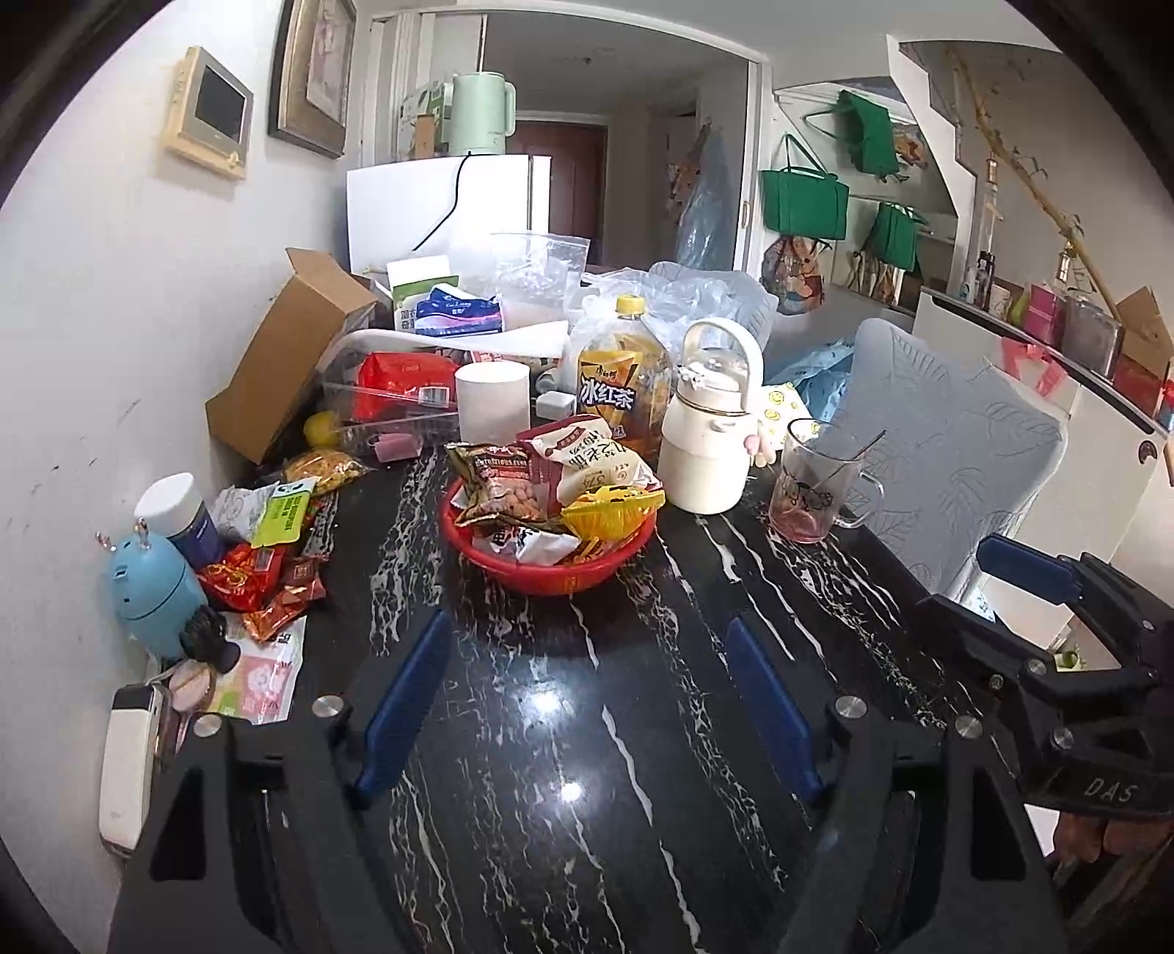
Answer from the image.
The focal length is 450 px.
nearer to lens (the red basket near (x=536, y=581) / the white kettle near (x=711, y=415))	the red basket
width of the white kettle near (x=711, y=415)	8.8 centimetres
